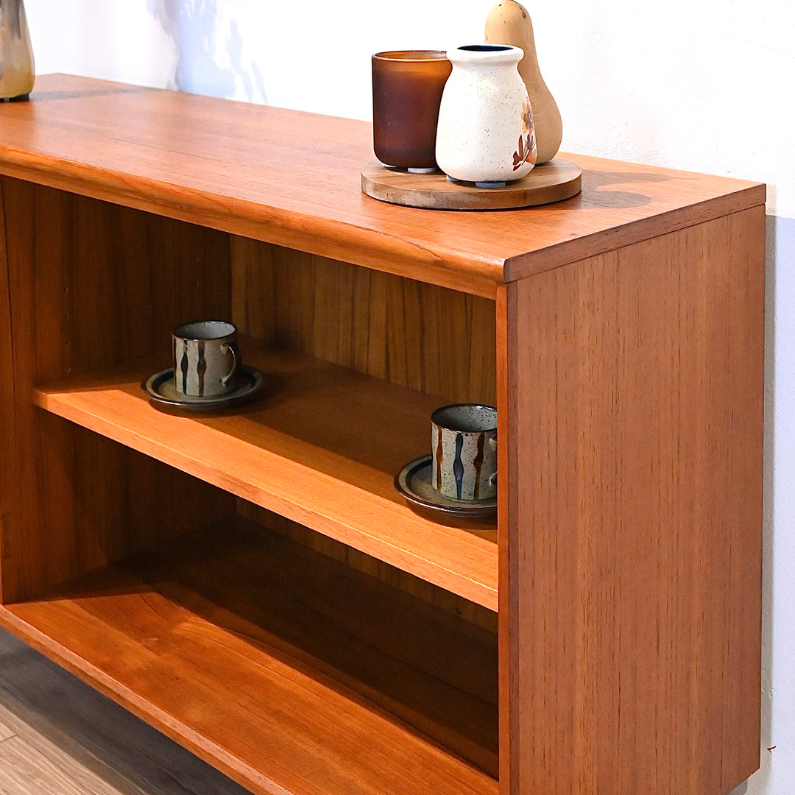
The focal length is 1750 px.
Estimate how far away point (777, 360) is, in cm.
175.6
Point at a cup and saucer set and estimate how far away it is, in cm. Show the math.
Location: (456, 465)
Edge pixels: (437, 519), (477, 403)
Apparent size = sqrt((477 - 437)^2 + (519 - 403)^2) = 123 px
Real size ≈ 12.2 cm
Distance = focal length * real size / apparent size = 1750 * 12.2 / 123 = 173.6 cm
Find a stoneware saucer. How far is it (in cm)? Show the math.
Location: (217, 403)
Edge pixels: (146, 393), (261, 388)
Apparent size = sqrt((261 - 146)^2 + (393 - 388)^2) = 115 px
Real size ≈ 13.6 cm
Distance = focal length * real size / apparent size = 1750 * 13.6 / 115 = 207.0 cm
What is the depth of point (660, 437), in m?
1.63
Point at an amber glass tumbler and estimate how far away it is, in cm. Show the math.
Location: (408, 106)
Edge pixels: (401, 168), (413, 50)
Apparent size = sqrt((413 - 401)^2 + (168 - 50)^2) = 119 px
Real size ≈ 11.3 cm
Distance = focal length * real size / apparent size = 1750 * 11.3 / 119 = 166.2 cm
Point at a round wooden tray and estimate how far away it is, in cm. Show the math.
Location: (470, 195)
Edge pixels: (361, 188), (581, 187)
Apparent size = sqrt((581 - 361)^2 + (188 - 187)^2) = 220 px
Real size ≈ 20.4 cm
Distance = focal length * real size / apparent size = 1750 * 20.4 / 220 = 162.3 cm
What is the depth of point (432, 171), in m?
1.70
